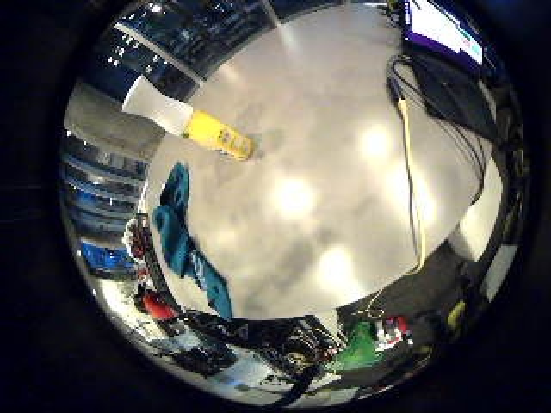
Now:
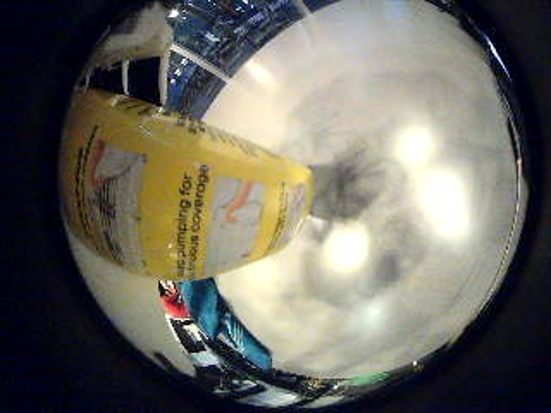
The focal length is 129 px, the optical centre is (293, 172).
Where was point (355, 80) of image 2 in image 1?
[268, 83]
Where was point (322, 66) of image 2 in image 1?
[256, 76]
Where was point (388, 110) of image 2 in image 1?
[278, 96]
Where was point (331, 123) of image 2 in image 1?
[252, 106]
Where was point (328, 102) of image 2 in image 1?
[253, 96]
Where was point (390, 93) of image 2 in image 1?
[282, 87]
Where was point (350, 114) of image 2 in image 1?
[261, 101]
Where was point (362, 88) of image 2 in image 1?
[270, 87]
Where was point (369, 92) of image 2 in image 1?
[272, 88]
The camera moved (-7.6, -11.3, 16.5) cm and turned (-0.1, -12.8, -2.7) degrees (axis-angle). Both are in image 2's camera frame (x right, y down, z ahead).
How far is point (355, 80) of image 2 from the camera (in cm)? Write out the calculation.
Match in image 1: (268, 83)
Lens distortion: too large to triangulate
Depth ≈ 15.1 cm
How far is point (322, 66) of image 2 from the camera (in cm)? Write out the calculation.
Match in image 1: (256, 76)
Lens distortion: too large to triangulate
Depth ≈ 18.8 cm
